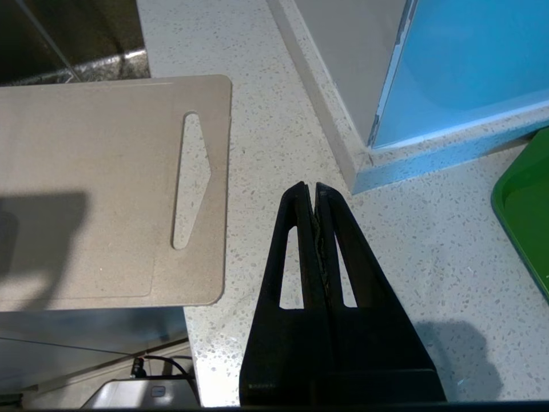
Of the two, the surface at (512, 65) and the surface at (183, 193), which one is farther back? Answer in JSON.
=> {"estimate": "surface at (183, 193)"}
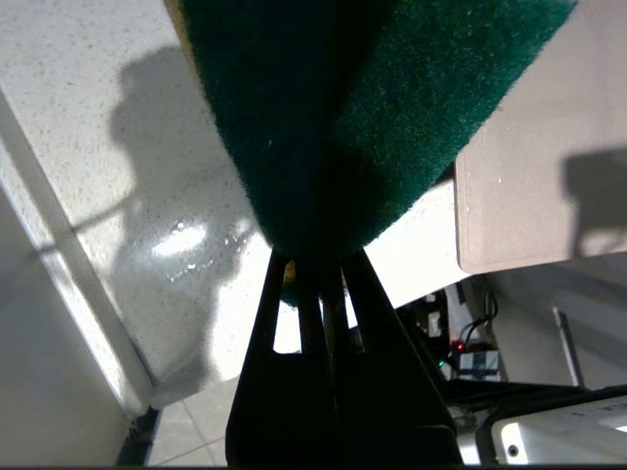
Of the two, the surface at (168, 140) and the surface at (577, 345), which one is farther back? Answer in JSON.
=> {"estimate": "surface at (577, 345)"}
